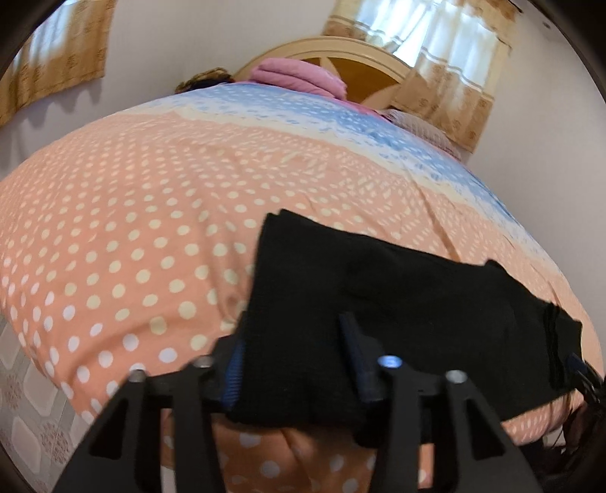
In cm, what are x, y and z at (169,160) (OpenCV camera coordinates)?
(-14.0, -10.9, 21.4)

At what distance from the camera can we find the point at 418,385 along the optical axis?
0.061 m

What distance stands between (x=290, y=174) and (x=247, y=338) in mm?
204

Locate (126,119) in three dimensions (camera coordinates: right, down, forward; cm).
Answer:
(-33.3, -27.5, 30.2)

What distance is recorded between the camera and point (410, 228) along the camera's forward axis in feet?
0.804

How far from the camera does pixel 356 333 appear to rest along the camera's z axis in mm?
96

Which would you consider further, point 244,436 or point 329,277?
point 329,277

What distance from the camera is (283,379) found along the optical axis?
88 millimetres

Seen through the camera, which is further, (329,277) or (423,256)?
(423,256)

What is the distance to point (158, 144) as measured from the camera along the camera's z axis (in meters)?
0.238

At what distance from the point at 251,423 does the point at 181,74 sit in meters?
2.262

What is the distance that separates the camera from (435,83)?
1118 mm

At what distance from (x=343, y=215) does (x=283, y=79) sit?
1309 mm

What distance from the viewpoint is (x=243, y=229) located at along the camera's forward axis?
0.165 meters

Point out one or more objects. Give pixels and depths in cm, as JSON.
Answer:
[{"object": "bed", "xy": [133, 235], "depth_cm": 13.5}, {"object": "black pants", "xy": [398, 296], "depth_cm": 13.0}]

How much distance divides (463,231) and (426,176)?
0.711ft

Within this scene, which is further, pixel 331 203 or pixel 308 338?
pixel 331 203

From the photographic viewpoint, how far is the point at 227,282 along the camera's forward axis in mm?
132
